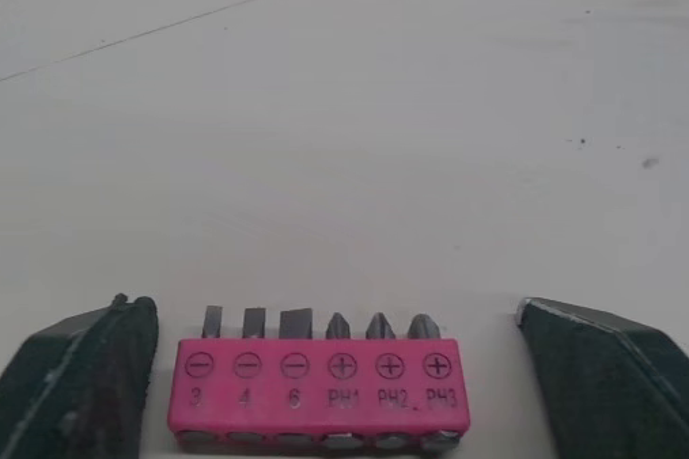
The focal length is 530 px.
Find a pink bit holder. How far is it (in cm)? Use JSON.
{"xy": [315, 395], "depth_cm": 8.6}
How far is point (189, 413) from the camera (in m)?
0.084
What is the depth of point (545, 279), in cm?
11.4
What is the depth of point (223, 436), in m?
0.087
